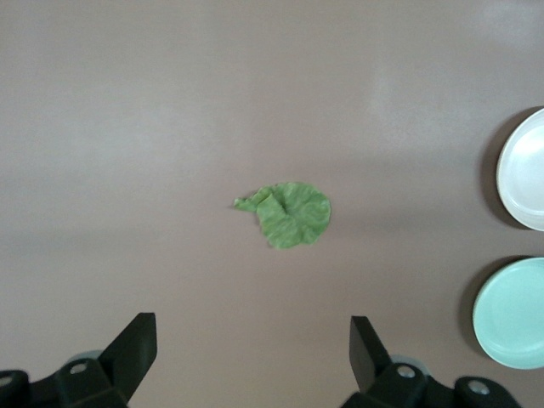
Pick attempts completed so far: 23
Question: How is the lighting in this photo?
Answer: The lighting is soft and fairly dim, with faint reflections on the surface and shadows beside the dishes.

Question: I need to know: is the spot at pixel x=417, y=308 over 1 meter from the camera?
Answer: No

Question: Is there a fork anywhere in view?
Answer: No, there isn't.

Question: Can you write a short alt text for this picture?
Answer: A green leaf lies on a plain greyish surface, with two round dishes at the right edge and dark gripper fingers at the bottom.

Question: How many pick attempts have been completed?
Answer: So far, 23 pick attempts have been completed.

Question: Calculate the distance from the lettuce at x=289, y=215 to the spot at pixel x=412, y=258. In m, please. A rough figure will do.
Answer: It's about 0.22 meters.

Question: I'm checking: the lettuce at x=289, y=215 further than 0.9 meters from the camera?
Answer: No

